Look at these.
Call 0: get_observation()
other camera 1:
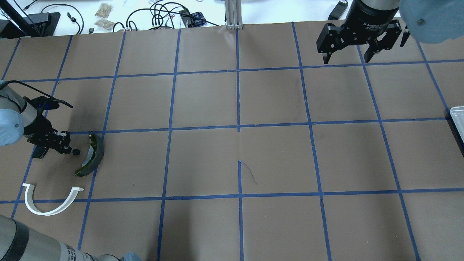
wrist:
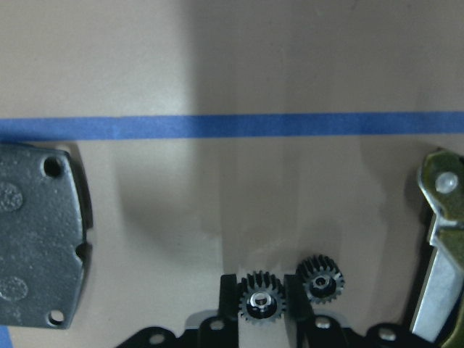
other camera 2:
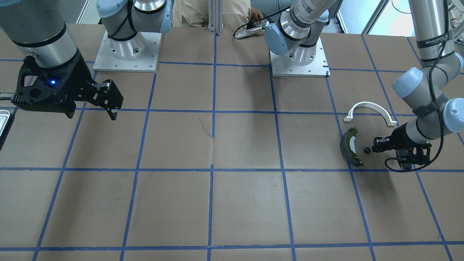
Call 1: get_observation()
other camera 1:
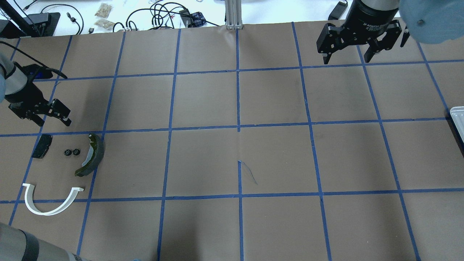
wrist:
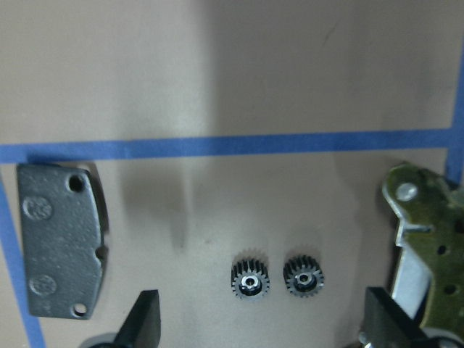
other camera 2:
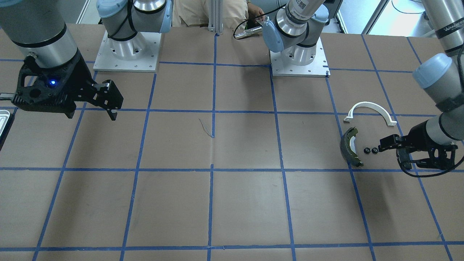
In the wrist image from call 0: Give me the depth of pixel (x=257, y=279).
~15 centimeters
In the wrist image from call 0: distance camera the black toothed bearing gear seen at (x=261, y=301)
~15 centimeters
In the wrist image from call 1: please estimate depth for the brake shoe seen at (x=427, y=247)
~17 centimeters
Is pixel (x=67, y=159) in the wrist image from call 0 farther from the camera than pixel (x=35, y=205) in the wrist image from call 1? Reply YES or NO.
NO
